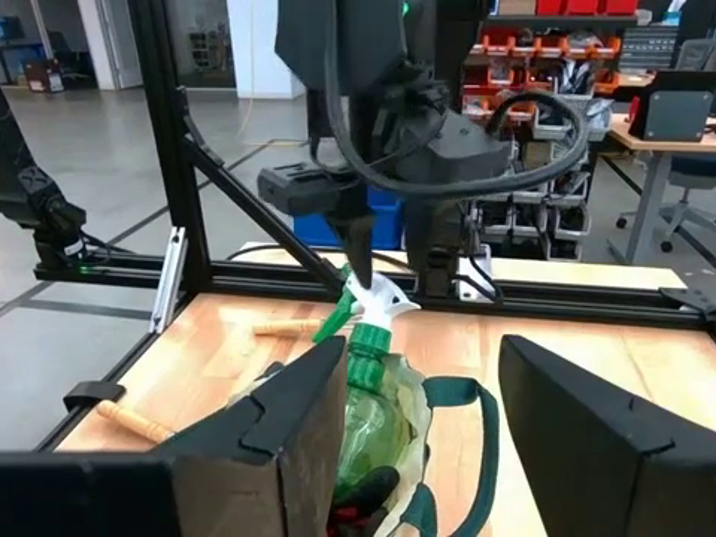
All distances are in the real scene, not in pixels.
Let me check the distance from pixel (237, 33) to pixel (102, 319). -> About 4.11 m.
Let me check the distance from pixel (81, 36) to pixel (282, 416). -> About 7.61 m.
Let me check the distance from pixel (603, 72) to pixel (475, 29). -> About 1.84 m.
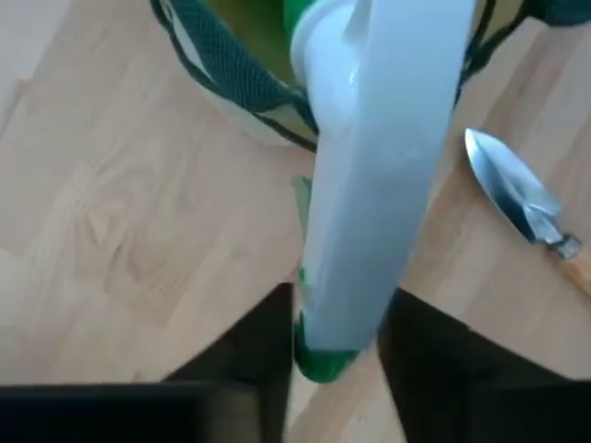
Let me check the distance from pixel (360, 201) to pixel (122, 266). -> About 0.20 m.
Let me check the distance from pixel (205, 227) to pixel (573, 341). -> About 0.21 m.
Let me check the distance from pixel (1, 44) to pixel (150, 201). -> About 0.13 m.
